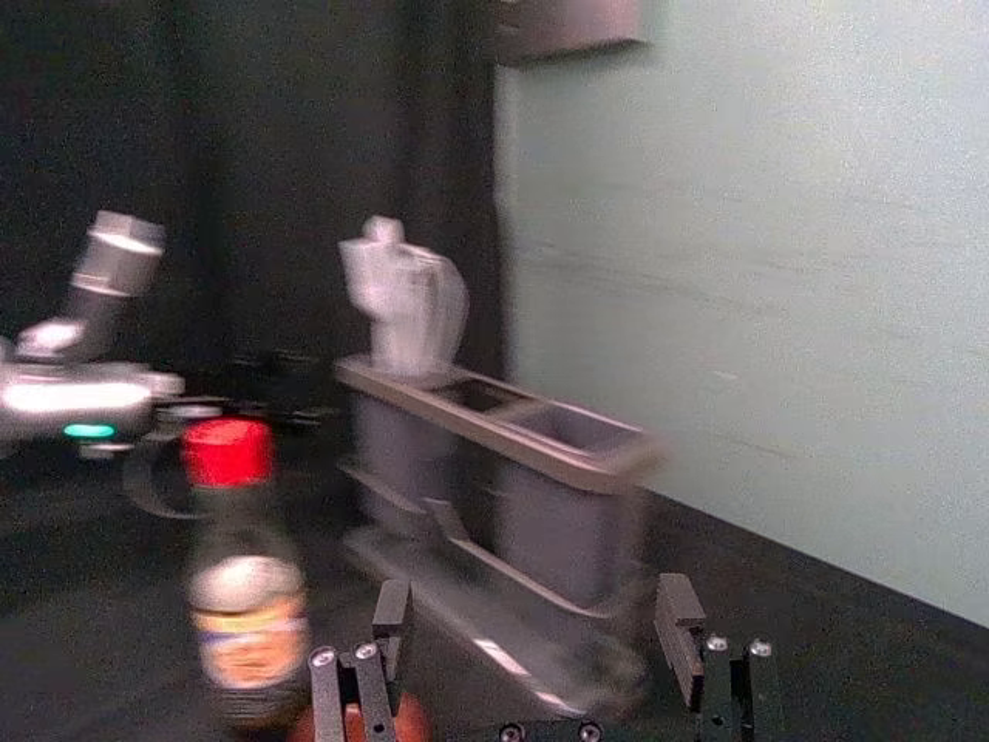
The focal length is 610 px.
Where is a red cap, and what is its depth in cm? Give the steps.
Location: (224, 452)
Opposite edges: (227, 419), (227, 486)
Size in pixels = 486 - 419 = 67 px
True size ≈ 3.2 cm
Distance = focal length * true size / size in pixels = 610 * 3.2 / 67 = 29.1 cm
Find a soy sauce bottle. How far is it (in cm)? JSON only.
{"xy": [244, 575], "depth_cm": 29.3}
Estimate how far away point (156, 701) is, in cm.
35.1
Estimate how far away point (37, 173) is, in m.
0.726
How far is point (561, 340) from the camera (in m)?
1.036
